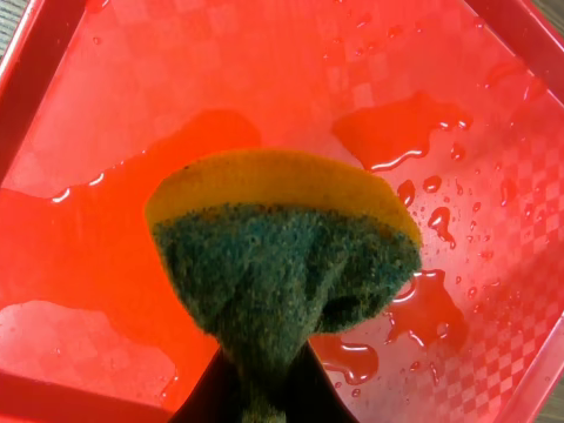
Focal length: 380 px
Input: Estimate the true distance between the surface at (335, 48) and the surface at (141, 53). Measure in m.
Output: approx. 0.089 metres
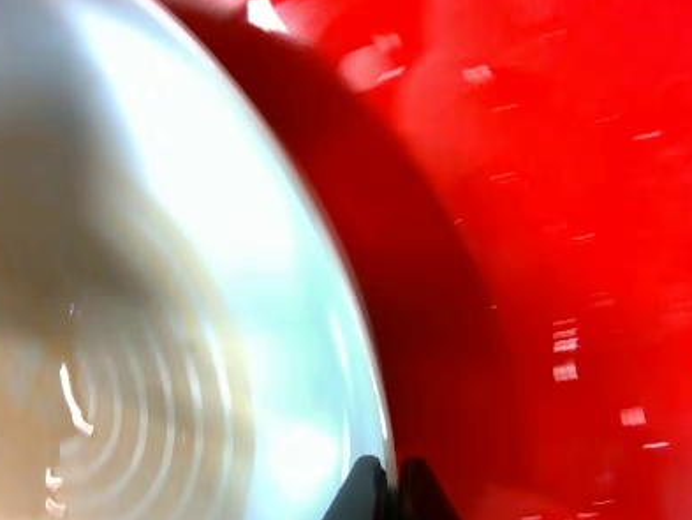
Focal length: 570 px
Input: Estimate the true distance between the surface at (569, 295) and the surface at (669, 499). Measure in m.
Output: approx. 0.037 metres
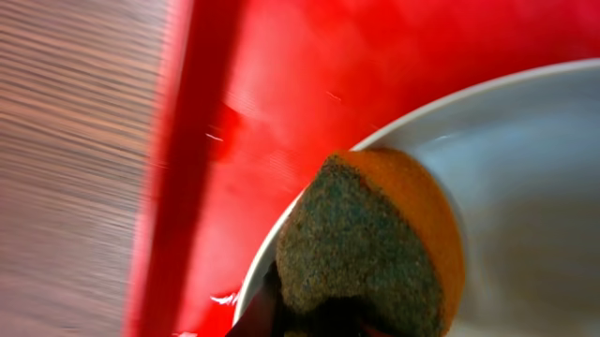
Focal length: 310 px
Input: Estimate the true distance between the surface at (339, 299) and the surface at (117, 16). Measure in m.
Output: approx. 0.114 metres
